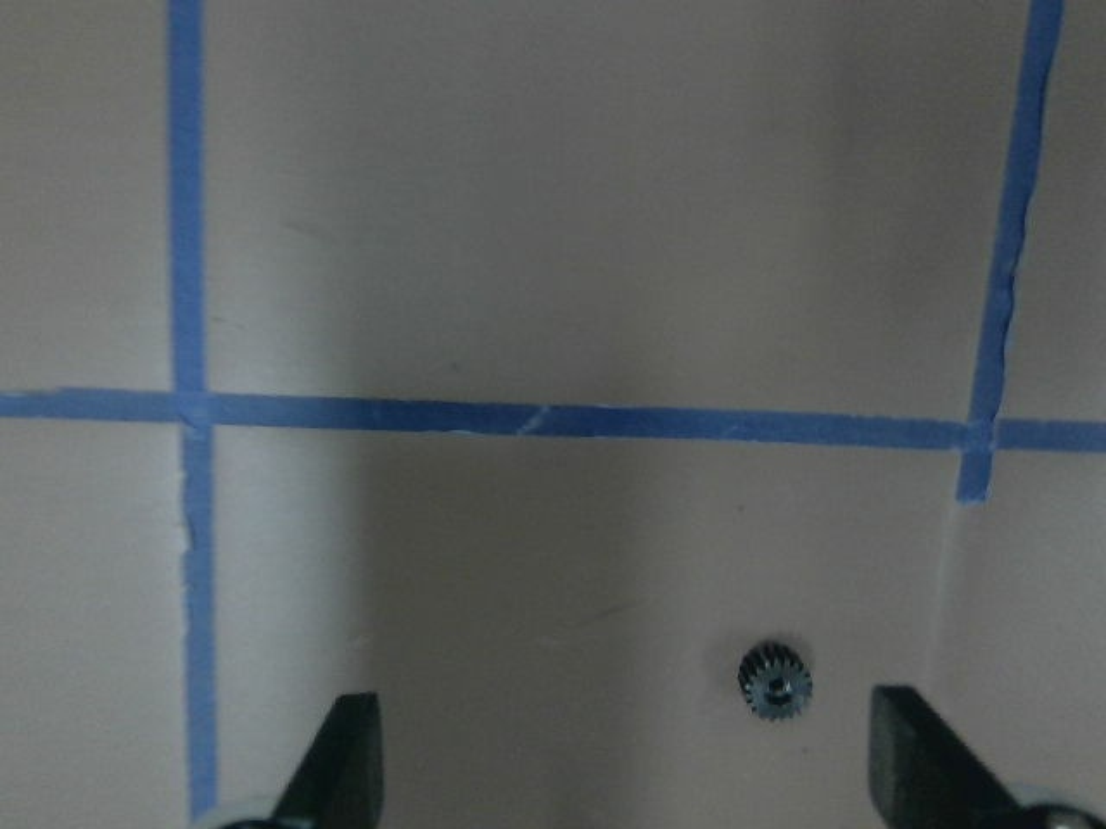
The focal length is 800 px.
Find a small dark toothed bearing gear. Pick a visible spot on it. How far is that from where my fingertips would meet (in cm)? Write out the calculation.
Where the fingertips would meet: pixel (619, 705), depth ≈ 16.0 cm
Small dark toothed bearing gear: pixel (773, 677), depth ≈ 26.1 cm
Ahead = object depth - fingertip depth = 26.1 - 16.0 = 10.1 cm
Right of the fingertips ≈ 5.8 cm
Down from the fingertips ≈ 2.7 cm
Distance = sqrt(ahead^2 + right^2 + down^2) = sqrt(10.1^2 + 5.8^2 + 2.7^2) = 12.0 cm
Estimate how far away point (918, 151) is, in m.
0.234
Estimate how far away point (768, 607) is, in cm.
26.0
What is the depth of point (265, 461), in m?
0.248
